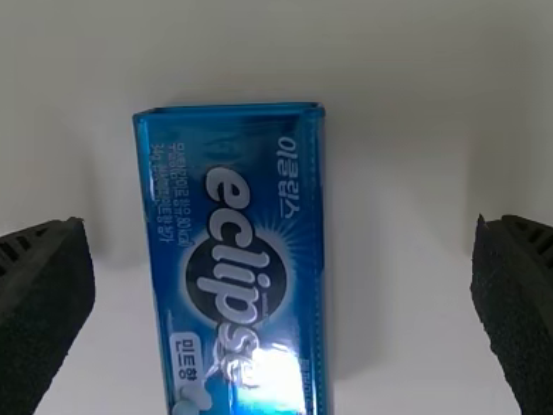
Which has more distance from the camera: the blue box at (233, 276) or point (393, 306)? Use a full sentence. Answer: Ranking point (393, 306) and the blue box at (233, 276) by depth, the farther comes out as point (393, 306).
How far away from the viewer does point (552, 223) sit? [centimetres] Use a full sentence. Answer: Seen from the camera, point (552, 223) lies at a depth of 13.4 cm.
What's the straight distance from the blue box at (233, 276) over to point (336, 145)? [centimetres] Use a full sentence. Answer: Measured in 3D, the distance from the blue box at (233, 276) to point (336, 145) is 4.0 cm.
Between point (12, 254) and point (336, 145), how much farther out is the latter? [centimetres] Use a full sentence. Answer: The range offset of point (336, 145) beyond point (12, 254) is 3.1 cm.
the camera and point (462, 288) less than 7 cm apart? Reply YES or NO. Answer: NO
